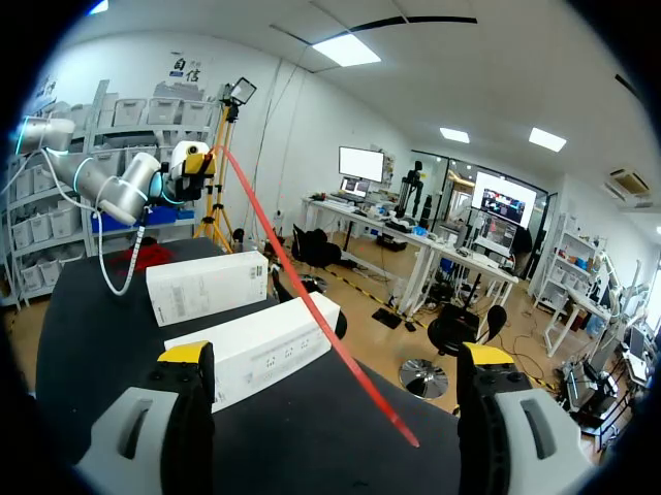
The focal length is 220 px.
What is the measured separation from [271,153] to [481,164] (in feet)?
16.45

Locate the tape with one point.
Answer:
(322, 323)

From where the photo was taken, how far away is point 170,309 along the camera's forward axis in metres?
0.33

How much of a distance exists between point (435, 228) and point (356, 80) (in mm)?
4027

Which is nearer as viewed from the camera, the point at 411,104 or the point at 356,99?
the point at 411,104

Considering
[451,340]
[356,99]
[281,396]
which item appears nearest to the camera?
[281,396]

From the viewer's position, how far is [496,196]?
1521 millimetres

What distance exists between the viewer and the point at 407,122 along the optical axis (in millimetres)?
3843

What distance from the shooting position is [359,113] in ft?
11.41

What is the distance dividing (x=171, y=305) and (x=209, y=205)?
5.610 ft

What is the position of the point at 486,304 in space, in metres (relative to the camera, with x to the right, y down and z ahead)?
(2.115, 0.733, 2.460)

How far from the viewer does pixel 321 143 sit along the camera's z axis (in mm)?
3133

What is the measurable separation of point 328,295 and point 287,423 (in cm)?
185.4

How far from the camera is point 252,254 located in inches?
19.10

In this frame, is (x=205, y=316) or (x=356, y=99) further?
(x=356, y=99)

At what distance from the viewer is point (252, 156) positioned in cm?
239.3

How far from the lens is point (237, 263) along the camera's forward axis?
0.43 metres

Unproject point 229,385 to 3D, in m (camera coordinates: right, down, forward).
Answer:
(-0.140, 0.175, 0.223)
